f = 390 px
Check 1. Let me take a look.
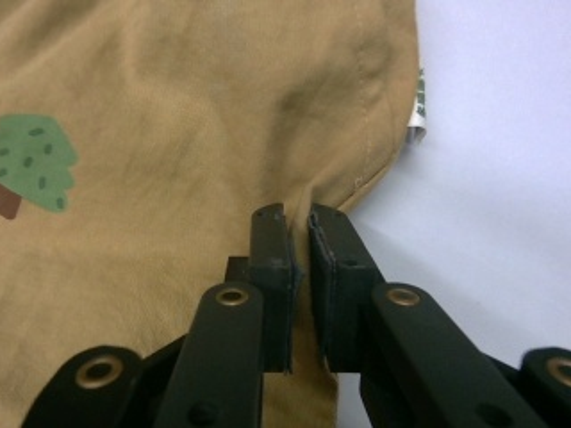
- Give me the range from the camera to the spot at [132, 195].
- 0.12 m
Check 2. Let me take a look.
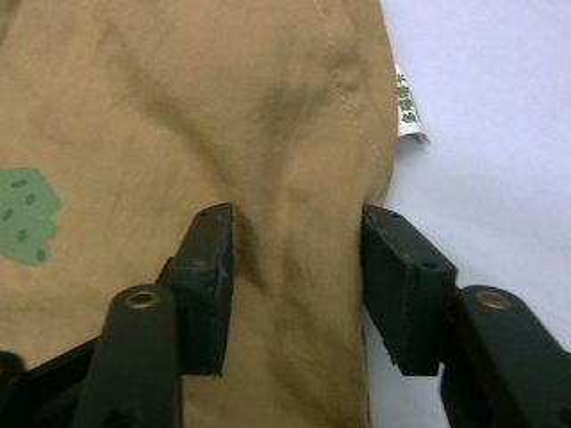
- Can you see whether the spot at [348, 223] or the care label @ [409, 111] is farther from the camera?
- the care label @ [409, 111]
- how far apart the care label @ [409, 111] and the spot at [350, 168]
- 0.04 m
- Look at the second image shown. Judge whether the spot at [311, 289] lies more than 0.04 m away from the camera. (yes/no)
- yes
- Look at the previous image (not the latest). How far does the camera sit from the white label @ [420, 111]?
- 0.12 m
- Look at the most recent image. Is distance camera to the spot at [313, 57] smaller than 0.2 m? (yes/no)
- yes
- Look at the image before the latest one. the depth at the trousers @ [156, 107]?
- 0.12 m
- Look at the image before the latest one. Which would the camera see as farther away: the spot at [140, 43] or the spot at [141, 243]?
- the spot at [140, 43]
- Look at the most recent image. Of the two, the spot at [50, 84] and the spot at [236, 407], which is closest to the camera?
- the spot at [236, 407]
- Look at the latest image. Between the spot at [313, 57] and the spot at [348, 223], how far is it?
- 0.05 m
